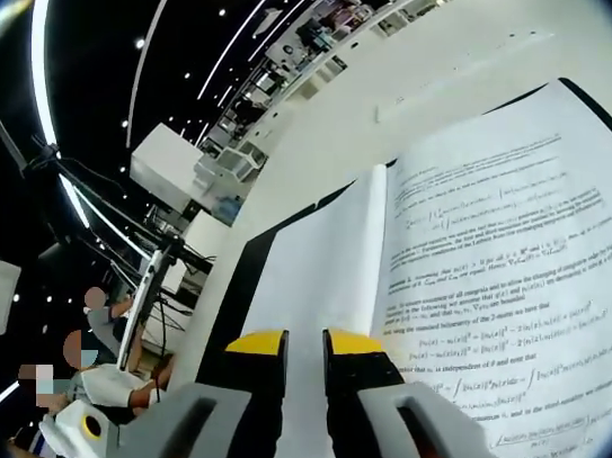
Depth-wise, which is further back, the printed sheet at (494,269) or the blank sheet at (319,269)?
The blank sheet.
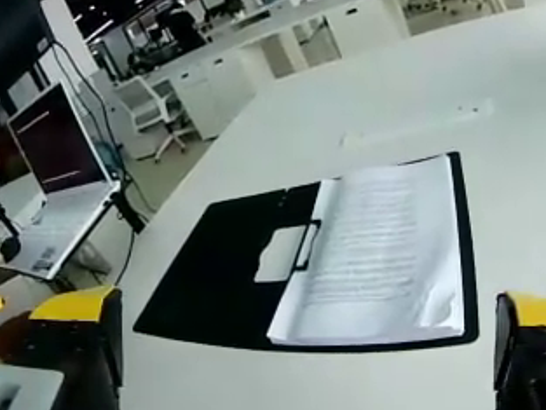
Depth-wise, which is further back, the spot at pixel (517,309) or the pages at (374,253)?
The pages at (374,253).
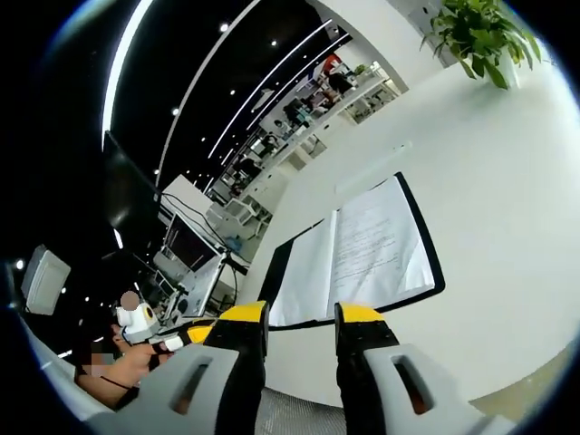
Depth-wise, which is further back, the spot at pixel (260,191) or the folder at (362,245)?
The spot at pixel (260,191).
